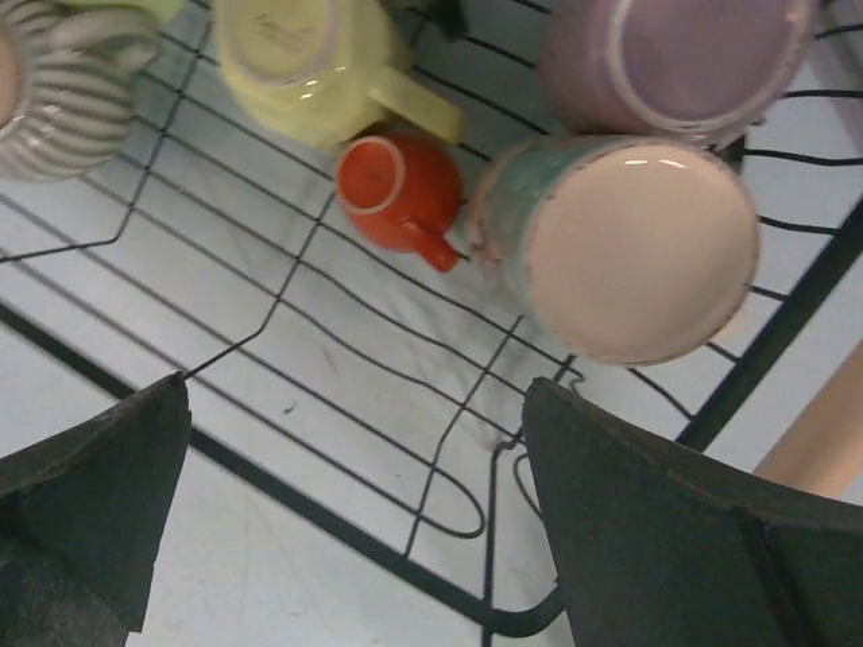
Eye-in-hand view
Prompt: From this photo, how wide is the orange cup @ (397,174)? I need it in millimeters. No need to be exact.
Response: 63 mm

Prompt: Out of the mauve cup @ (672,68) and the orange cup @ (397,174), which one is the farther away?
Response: the orange cup

